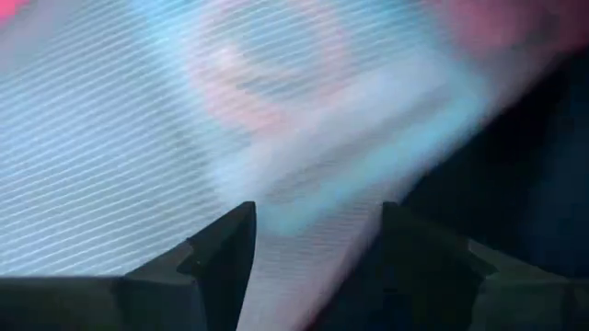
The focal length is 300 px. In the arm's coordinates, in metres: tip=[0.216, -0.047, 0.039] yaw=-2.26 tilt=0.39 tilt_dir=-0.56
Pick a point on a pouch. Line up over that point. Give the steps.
Pouch: at (185, 110)
Where the gripper would land: (318, 204)
Gap right in the image ≈ -0.065 m
Gap up in the image ≈ 0.045 m
Image right, in the arm's axes = (cos(yaw), sin(yaw)) = (cos(-2.26), sin(-2.26)) = (-0.636, -0.772)
Image up, in the arm's axes = (-sin(yaw), cos(yaw)) = (0.772, -0.636)
Move = gap right × image right + gap up × image up = -0.065 × (-0.636, -0.772) + 0.045 × (0.772, -0.636) = (0.076, 0.022) m
New position = tip + move = (0.216, -0.047) + (0.076, 0.022) = (0.292, -0.025) m
Length of the move = √(0.076² + 0.022²) = 0.079 m
Lined up before moving (within 0.02 m)? 0.079 ≥ 0.02, so no
